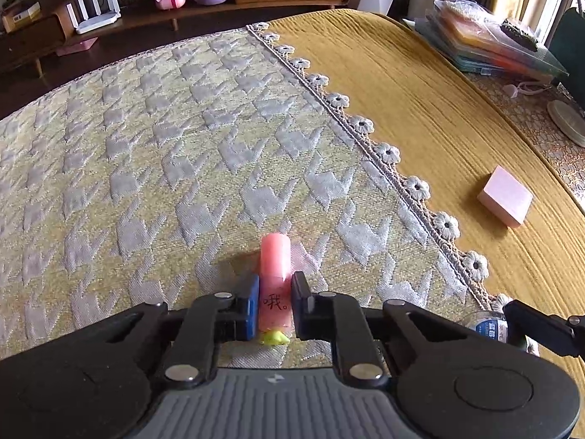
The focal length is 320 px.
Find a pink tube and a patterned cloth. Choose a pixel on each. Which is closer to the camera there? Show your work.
Pink tube: at (274, 286), depth ≈ 13.9 cm
Patterned cloth: at (152, 160), depth ≈ 22.3 cm
Compare the depths: 13.9 < 22.3
Closer to the camera: pink tube
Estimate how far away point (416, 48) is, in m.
0.317
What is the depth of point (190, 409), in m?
0.050
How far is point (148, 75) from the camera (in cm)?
29.1
